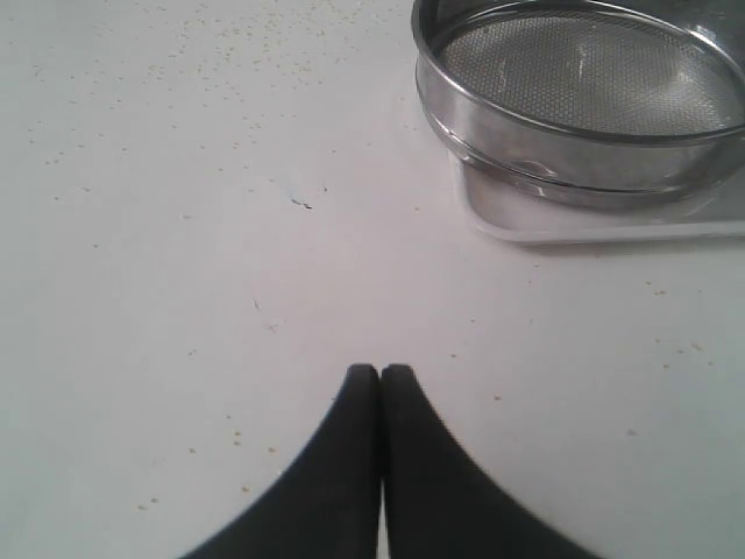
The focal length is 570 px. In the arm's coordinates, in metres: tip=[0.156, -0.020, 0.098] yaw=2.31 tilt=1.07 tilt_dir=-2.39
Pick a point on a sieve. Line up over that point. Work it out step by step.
Sieve: at (609, 105)
Where the gripper would land: (379, 548)
Offset right in the picture ≈ 0.136 m
Offset up in the picture ≈ 0.233 m
Picture right, in the arm's axes = (cos(yaw), sin(yaw)) = (cos(2.31), sin(2.31)) = (-0.674, 0.739)
Picture up, in the arm's axes = (-sin(yaw), cos(yaw)) = (-0.739, -0.674)
Move = offset right × picture right + offset up × picture up = 0.136 × (-0.674, 0.739) + 0.233 × (-0.739, -0.674) = (-0.264, -0.057) m
New position = tip + move = (0.156, -0.020) + (-0.264, -0.057) = (-0.108, -0.077) m
Length of the move = √((-0.264)² + (-0.057)²) = 0.270 m
Lined up before moving (within 0.02 m)? 0.270 ≥ 0.02, so no
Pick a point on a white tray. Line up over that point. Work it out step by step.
White tray: at (508, 214)
Where the gripper would land: (379, 548)
Offset right in the picture ≈ 0.070 m
Offset up in the picture ≈ 0.162 m
Picture right, in the arm's axes = (cos(yaw), sin(yaw)) = (cos(2.31), sin(2.31)) = (-0.674, 0.739)
Picture up, in the arm's axes = (-sin(yaw), cos(yaw)) = (-0.739, -0.674)
Move = offset right × picture right + offset up × picture up = 0.070 × (-0.674, 0.739) + 0.162 × (-0.739, -0.674) = (-0.167, -0.057) m
New position = tip + move = (0.156, -0.020) + (-0.167, -0.057) = (-0.011, -0.077) m
Length of the move = √((-0.167)² + (-0.057)²) = 0.176 m
Lined up before moving (within 0.02 m)? 0.176 ≥ 0.02, so no
